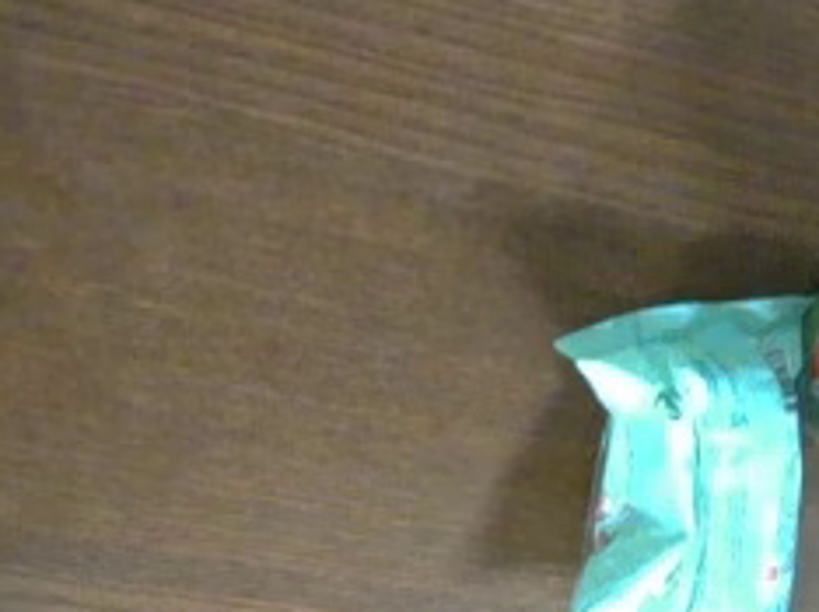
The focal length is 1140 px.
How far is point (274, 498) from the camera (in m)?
0.347
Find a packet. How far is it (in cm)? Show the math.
Pixel: (687, 365)
Opposite edges: (591, 520), (797, 518)
Apparent size = √((797 - 591)² + (520 - 518)²) = 206 px
True size ≈ 5.6 cm
Depth = focal length × true size / apparent size = 1140 × 5.6 / 206 = 31.0 cm
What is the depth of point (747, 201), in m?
0.338
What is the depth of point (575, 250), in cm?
33.8
